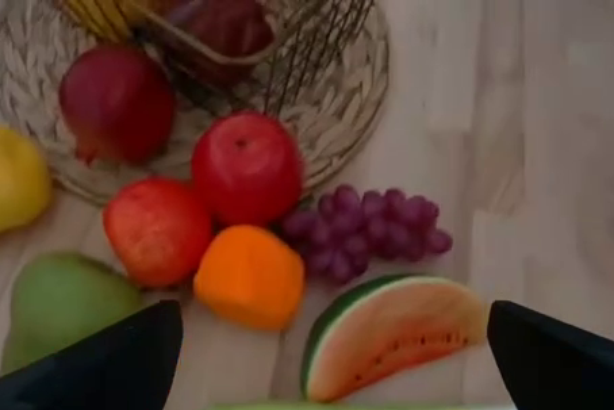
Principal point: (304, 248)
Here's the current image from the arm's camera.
**Report the 3D vector pointing from the gripper's fingertips to the watermelon slice. Axes: x right, y up, z backward. Units: m.**
(0.062, -0.030, -0.195)

